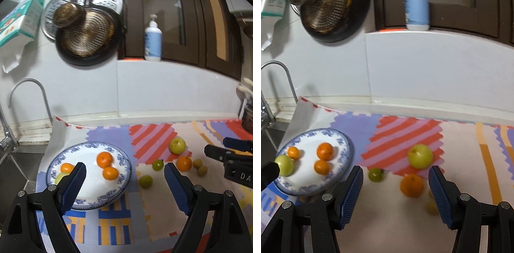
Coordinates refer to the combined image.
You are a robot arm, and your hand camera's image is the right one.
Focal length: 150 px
the green fruit near (284, 165) → the large yellow-green fruit near (420, 156) length: 29.1 cm
depth reading for the green fruit near (284, 165): 25.9 cm
excess range of the point at (315, 64) relative to the point at (350, 192): 32.9 cm
